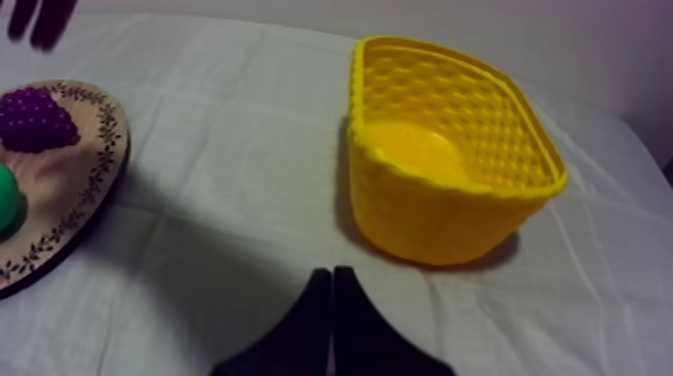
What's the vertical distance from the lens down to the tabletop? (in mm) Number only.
254
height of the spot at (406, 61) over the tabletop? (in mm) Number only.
77
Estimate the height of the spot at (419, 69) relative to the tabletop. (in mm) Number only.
70
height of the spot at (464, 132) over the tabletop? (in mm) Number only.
20
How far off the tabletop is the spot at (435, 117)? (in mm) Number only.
20
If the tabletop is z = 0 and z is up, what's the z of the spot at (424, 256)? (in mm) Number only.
18
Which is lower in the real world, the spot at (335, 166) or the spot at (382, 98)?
spot at (335, 166)
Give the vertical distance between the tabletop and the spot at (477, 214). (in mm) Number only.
81
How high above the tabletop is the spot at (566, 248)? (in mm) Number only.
0
